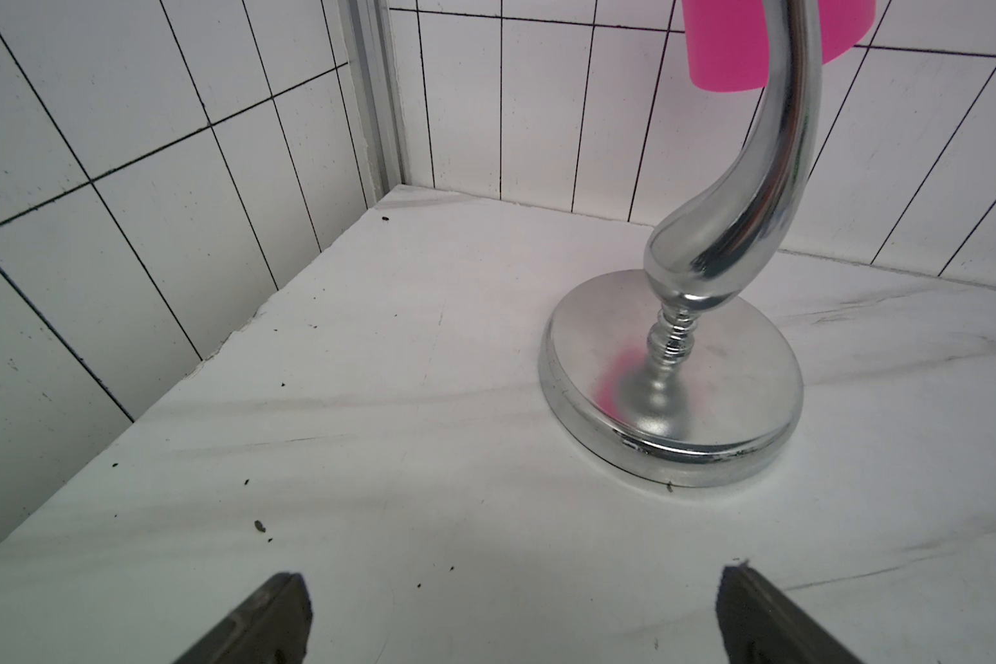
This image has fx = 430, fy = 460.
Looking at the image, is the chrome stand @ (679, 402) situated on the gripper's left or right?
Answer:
Right
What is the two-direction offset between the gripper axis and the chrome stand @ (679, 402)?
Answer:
Right by 9.2 cm, down by 3.7 cm
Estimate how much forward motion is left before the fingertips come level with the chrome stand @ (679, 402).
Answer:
12.1 cm
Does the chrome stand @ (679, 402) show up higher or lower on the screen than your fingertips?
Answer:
Higher
